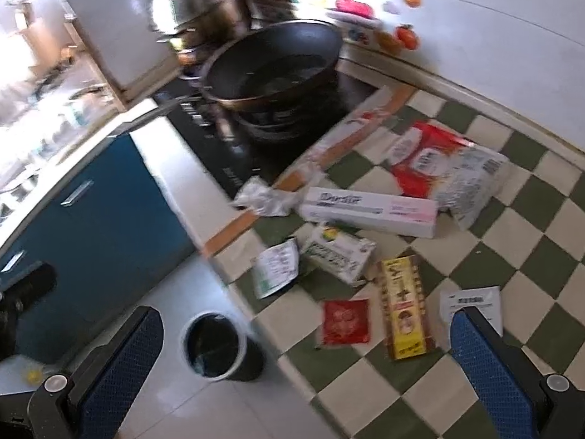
If I put my fingers on the left side of the yellow packet at (404, 306), from the camera's view, are they between the yellow packet at (404, 306) and the crumpled white wrapper?
Options: no | yes
Answer: yes
The green-and-white checkered cloth at (560, 255) never gets reached by a sideways scan starting at the image centre if the scan goes which way, left or right?
Options: right | left
Answer: left
If the camera may only move in a straight line, which of the black wok or the crumpled white wrapper is the shorter trip to bump?
Options: the crumpled white wrapper | the black wok
Answer: the crumpled white wrapper
Which of the red sachet at (346, 321) or the crumpled white wrapper sits with a smaller gap to the image's lower border?
Options: the crumpled white wrapper | the red sachet
Answer: the red sachet
To wedge a folded napkin into the gap between the black wok and the yellow packet at (404, 306), which side of the yellow packet at (404, 306) should it go against, from the camera's view: right or left?
Options: left | right
Answer: left
